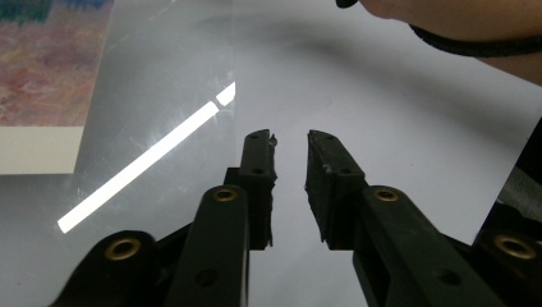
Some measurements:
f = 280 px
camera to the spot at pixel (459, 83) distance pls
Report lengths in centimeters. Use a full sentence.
The spot at pixel (459, 83) lies at roughly 31 cm from the camera.
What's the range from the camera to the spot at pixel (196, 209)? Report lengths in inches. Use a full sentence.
In this image, the depth of the spot at pixel (196, 209) is roughly 6 in.
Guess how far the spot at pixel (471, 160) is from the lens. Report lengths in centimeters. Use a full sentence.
Measured from the camera, the spot at pixel (471, 160) is 24 cm away.
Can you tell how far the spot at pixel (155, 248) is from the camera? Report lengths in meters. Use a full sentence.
The spot at pixel (155, 248) lies at roughly 0.06 m from the camera.
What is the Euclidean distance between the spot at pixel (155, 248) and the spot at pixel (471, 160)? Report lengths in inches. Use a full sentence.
Measured in 3D, the distance from the spot at pixel (155, 248) to the spot at pixel (471, 160) is 11 in.
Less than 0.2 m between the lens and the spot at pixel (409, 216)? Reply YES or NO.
YES
